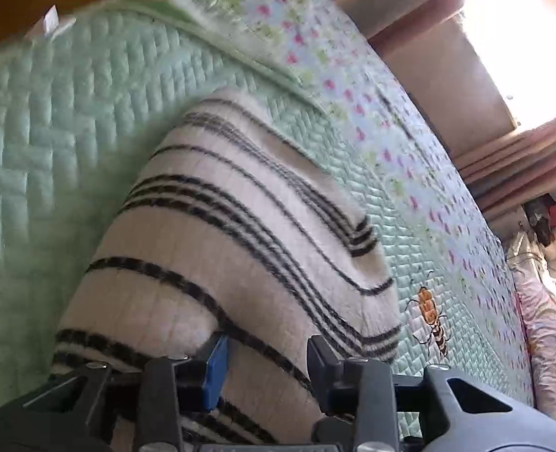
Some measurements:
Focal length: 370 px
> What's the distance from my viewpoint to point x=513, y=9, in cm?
About 156.7 cm.
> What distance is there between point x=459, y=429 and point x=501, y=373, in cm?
About 88.8 cm.
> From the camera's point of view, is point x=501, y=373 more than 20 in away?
yes
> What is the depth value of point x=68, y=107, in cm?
Approximately 19.8 cm.
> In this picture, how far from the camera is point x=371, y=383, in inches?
I'd estimate 3.3 in.
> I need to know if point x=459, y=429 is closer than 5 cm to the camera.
no
